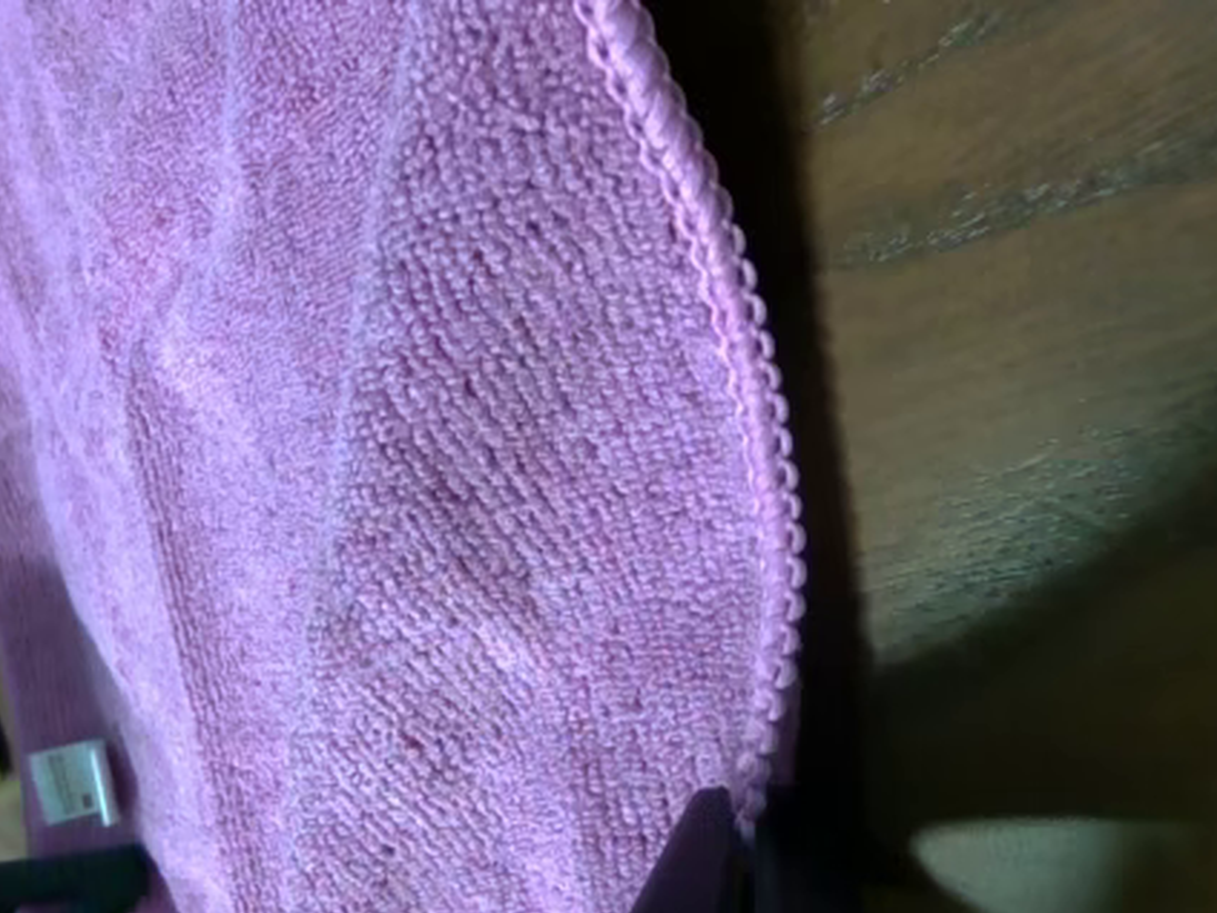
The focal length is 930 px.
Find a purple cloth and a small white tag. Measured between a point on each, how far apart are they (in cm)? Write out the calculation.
Purple cloth: pixel (317, 282), depth: about 12.8 cm
Small white tag: pixel (70, 770), depth: about 25.8 cm
Gap across the image: about 16.6 cm
Depth gap = 25.8 - 12.8 = 13.0 cm
Distance = sqrt(gap across the image^2 + depth gap^2) = sqrt(16.6^2 + 13.0^2) = 21.1 cm
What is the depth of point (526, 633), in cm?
11.1
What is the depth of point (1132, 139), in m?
0.062
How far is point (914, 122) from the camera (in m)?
0.071
